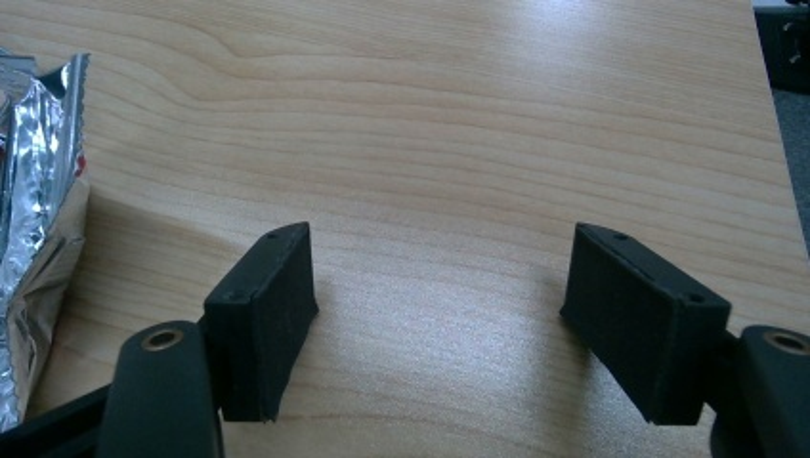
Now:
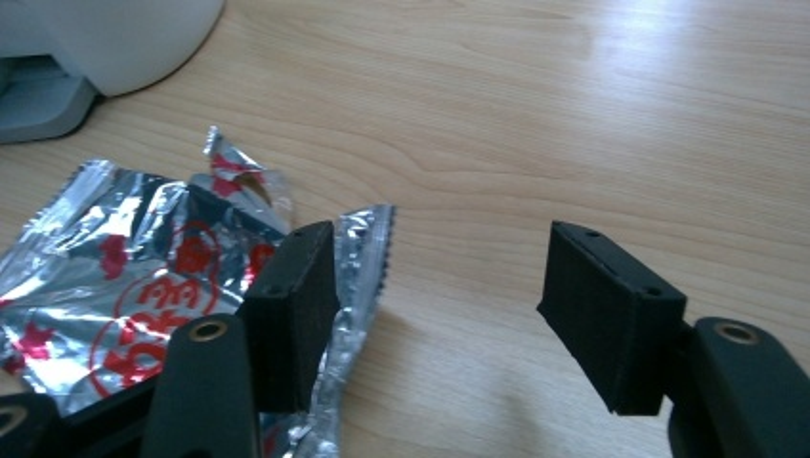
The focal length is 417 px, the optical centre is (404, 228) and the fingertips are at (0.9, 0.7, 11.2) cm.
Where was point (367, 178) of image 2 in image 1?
[163, 68]
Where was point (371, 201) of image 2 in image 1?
[164, 93]
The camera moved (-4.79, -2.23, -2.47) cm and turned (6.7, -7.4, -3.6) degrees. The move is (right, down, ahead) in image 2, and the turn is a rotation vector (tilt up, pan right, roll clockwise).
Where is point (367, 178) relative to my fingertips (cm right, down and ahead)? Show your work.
Same point in image 1: (163, 68)
Lens distortion: small
Corrected for the turn = (163, 68) rotated by (-6.7, 7.4, 3.6) degrees = (245, 118)
Disparity in x = 245 - 367 = -122 px
Pixels from centre = 245 - 404 = -159 px
Depth = (focal length · move right - pixels from centre · move ahead) / disparity = (417 · (-4.79) - (-159) · (-2.47)) / (-122) = (-1997.43 - 392.73) / (-122) = -2390.16 / (-122) = 19.6 cm
Right of the camera = (x - centre x) · depth / focal length = (367 - 404) · 19.6 / 417 = -1.7 cm
Down from the camera = (y - centre y) · depth / focal length = (178 - 228) · 19.6 / 417 = -2.4 cm
Offset = (right, down, depth) - fingertips = (-1.7, -2.4, 19.6) - (0.9, 0.7, 11.2) = (-2.6, -3.1, 8.4) cm
If I closed now, would that point be between the fingertips? no
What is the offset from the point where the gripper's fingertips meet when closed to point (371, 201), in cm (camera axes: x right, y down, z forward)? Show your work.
Same point in image 1: (164, 93)
Lens distortion: small
Corrected for the turn = (164, 93) rotated by (-6.7, 7.4, 3.6) degrees = (244, 140)
Disparity in x = 244 - 371 = -127 px
Pixels from centre = 244 - 404 = -160 px
Depth = (focal length · move right - pixels from centre · move ahead) / disparity = (417 · (-4.79) - (-160) · (-2.47)) / (-127) = (-1997.43 - 395.2) / (-127) = -2392.63 / (-127) = 18.8 cm
Right of the camera = (x - centre x) · depth / focal length = (371 - 404) · 18.8 / 417 = -1.5 cm
Down from the camera = (y - centre y) · depth / focal length = (201 - 228) · 18.8 / 417 = -1.2 cm
Offset = (right, down, depth) - fingertips = (-1.5, -1.2, 18.8) - (0.9, 0.7, 11.2) = (-2.4, -1.9, 7.6) cm
If I closed now, would that point be between the fingertips? no
